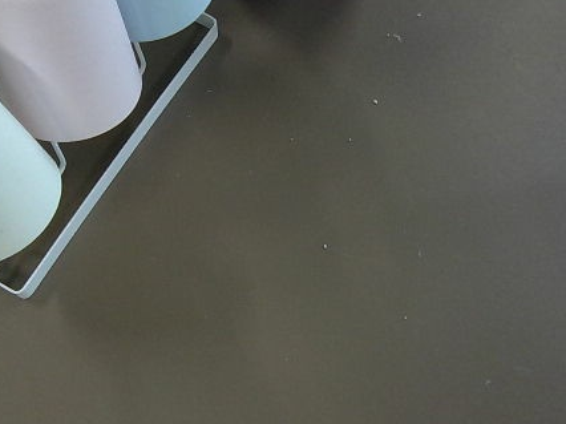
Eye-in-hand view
For the log: distance between the point at column 549, row 208 and the point at column 560, row 108?
[1] 8 centimeters
[2] 11 centimeters
[3] 17 centimeters
-> 1
Tell which is farther away: the point at column 262, row 343 or the point at column 433, row 138.
[1] the point at column 433, row 138
[2] the point at column 262, row 343
-> 1
Can you measure the point at column 214, row 283 to the point at column 262, row 343?
[1] 3 centimeters
[2] 5 centimeters
-> 2
